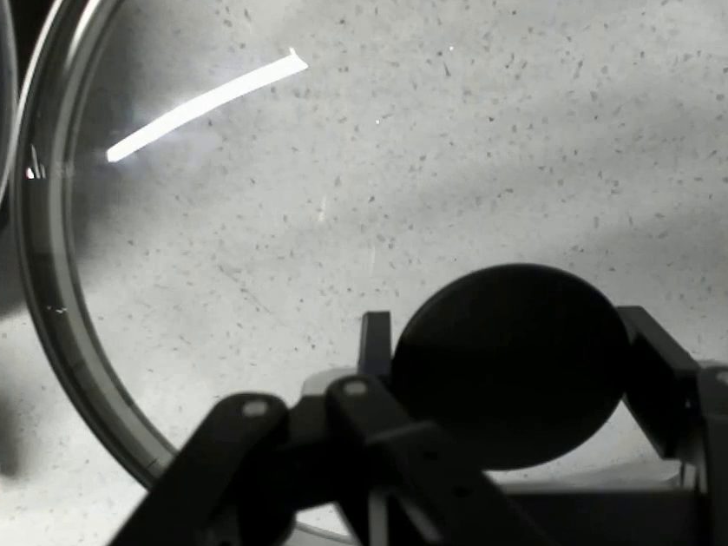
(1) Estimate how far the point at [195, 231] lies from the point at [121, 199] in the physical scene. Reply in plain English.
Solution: It's about 34mm.
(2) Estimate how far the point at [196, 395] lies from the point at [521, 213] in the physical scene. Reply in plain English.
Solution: It's about 183mm.
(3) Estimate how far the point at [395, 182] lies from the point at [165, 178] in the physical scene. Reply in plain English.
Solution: It's about 100mm.
